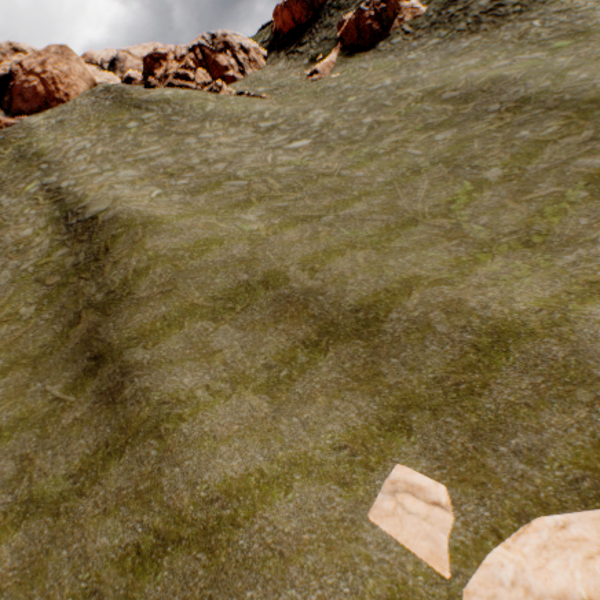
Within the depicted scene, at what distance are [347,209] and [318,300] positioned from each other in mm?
5995

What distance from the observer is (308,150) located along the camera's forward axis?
25.5 m

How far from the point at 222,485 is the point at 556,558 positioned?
606 centimetres

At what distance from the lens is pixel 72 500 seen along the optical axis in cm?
973

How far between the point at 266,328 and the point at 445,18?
3200cm

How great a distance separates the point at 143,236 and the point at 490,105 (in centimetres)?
1749

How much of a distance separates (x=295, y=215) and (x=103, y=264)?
26.5 feet

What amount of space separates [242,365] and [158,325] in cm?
337

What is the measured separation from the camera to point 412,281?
1377cm

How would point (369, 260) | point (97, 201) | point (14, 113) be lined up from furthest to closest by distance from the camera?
point (14, 113) > point (97, 201) > point (369, 260)

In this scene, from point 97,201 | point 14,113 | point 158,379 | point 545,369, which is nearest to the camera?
point 545,369

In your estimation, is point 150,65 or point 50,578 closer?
point 50,578

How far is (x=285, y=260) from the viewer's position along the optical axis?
1568cm

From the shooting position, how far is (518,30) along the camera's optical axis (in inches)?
1183

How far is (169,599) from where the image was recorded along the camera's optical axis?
24.8 feet

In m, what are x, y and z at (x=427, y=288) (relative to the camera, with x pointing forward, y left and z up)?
(13.33, -3.58, 0.27)

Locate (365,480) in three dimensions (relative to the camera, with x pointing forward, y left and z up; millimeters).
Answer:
(9207, -1344, -3839)

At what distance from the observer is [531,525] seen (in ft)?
26.6

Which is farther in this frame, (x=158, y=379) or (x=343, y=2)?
(x=343, y=2)

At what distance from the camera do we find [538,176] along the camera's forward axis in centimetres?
1720

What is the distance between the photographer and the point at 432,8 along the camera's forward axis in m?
36.4

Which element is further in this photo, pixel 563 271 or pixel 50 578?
pixel 563 271

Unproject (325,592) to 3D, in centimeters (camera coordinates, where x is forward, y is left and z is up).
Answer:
(732, -43, -508)
